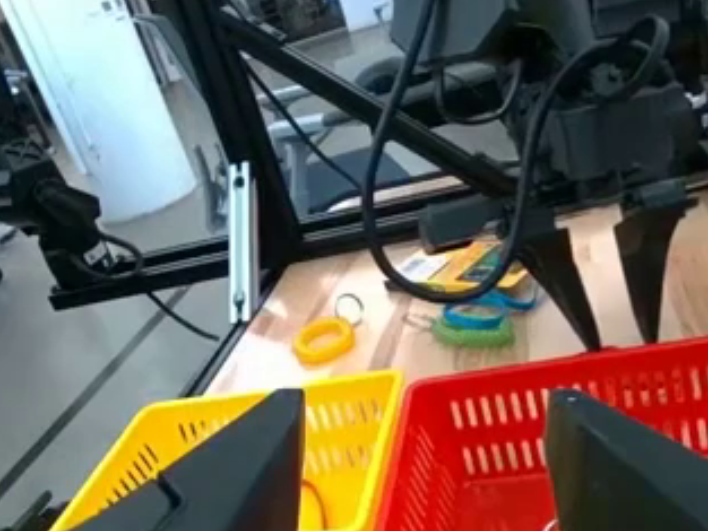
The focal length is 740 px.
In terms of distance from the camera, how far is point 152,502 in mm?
68

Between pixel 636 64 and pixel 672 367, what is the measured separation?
0.442 feet

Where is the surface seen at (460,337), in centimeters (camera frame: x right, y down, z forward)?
(6.9, 4.7, 47.5)

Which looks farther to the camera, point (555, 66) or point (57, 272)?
point (57, 272)

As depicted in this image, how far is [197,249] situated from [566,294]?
0.485 meters

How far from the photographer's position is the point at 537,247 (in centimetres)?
38.1

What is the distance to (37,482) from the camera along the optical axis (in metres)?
2.110

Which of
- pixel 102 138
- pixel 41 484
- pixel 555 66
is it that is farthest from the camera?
pixel 102 138

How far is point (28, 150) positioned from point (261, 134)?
0.253 m

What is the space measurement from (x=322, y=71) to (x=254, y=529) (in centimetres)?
58.8

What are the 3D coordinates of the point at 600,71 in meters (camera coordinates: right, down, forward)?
(0.114, -0.090, 0.341)

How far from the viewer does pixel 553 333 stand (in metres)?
0.457

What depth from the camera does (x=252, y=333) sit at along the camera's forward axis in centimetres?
59.1

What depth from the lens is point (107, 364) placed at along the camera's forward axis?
2.734m

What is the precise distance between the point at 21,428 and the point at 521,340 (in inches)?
94.87

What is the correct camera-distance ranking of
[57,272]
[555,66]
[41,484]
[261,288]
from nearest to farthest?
[555,66], [261,288], [57,272], [41,484]

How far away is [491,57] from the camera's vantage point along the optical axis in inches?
14.28

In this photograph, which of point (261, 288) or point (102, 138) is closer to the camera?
point (261, 288)

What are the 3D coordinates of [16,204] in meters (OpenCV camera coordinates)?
(-0.337, -0.061, 0.734)

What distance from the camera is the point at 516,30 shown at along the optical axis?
351mm

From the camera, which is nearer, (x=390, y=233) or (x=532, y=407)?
(x=532, y=407)

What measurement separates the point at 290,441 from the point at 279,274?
2.002ft

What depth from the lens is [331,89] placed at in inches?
24.97
